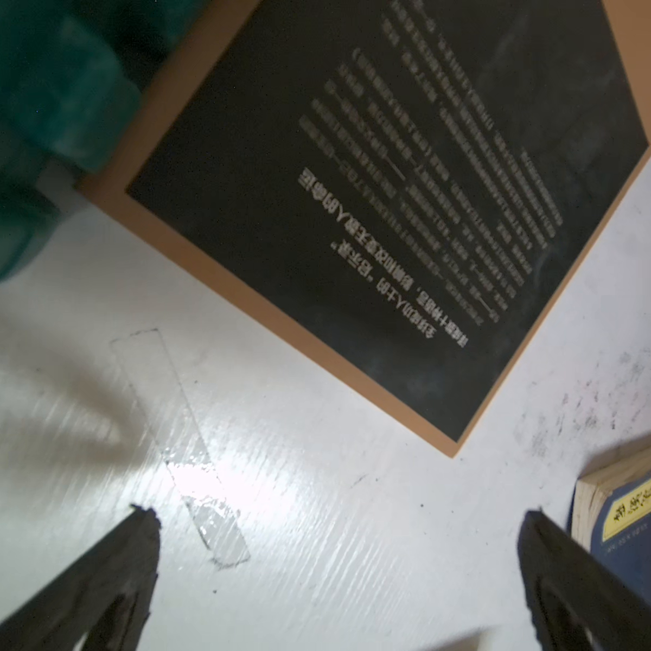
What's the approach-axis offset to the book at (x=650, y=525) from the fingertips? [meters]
0.11
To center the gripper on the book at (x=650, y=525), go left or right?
right
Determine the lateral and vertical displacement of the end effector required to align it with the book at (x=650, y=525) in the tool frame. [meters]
right 0.23, then down 0.16
